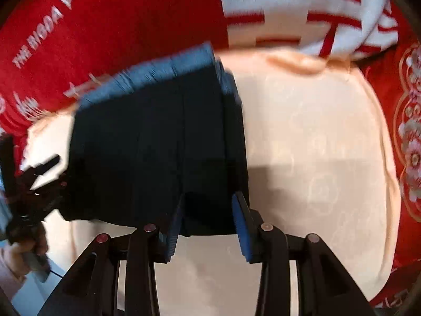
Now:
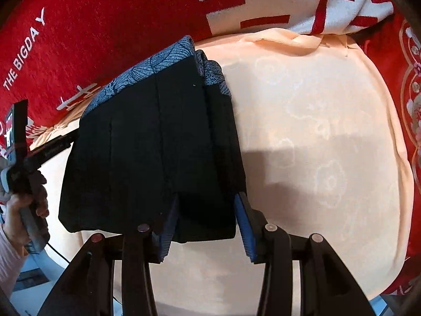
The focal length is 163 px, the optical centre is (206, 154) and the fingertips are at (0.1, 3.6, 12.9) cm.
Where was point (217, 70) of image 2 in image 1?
[232, 80]
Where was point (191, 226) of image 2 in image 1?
[198, 226]
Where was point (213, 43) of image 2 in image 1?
[229, 55]
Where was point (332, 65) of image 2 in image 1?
[334, 88]
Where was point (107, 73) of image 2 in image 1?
[122, 66]
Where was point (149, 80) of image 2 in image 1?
[169, 80]
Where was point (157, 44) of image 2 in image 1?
[176, 47]
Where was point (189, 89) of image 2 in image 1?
[208, 95]
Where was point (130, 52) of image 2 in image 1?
[150, 50]
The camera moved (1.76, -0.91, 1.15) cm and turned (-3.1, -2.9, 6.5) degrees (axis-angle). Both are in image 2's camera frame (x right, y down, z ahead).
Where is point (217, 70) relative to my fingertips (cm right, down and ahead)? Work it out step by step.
In image 1: (232, 80)
Lens distortion: large, but it mostly cancels out here
With the camera's turn undone = (232, 80) rotated by (3.1, 2.9, -6.5) degrees = (232, 65)
Shift in x = 232 - 217 = 15 px
Pixels from centre = 232 - 206 = 26 px
Depth = (focal length * move right - pixels from centre * move ahead) / shift = (163 * 1.76 - 26 * 1.15) / 15 = (286.88 - 29.9) / 15 = 256.98 / 15 = 17.1 cm
Right of the camera: about 1.3 cm
Down from the camera: about -9.8 cm
From the fingertips = (right, down, depth) - fingertips = (1.3, -9.8, 17.1) - (0.1, 3.6, 12.9) = (1.2, -13.4, 4.2) cm
Between the fingers? no
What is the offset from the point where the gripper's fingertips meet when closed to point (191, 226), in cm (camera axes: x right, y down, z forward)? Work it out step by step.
In image 1: (198, 226)
Lens distortion: small
With the camera's turn undone = (198, 226) rotated by (3.1, 2.9, -6.5) degrees = (214, 216)
Shift in x = 214 - 191 = 23 px
Pixels from centre = 214 - 206 = 8 px
Depth = (focal length * move right - pixels from centre * move ahead) / shift = (163 * 1.76 - 8 * 1.15) / 23 = (286.88 - 9.2) / 23 = 277.68 / 23 = 12.1 cm
Right of the camera: about -1.2 cm
Down from the camera: about 5.7 cm
From the fingertips = (right, down, depth) - fingertips = (-1.2, 5.7, 12.1) - (0.1, 3.6, 12.9) = (-1.3, 2.1, -0.8) cm
Between the fingers? no
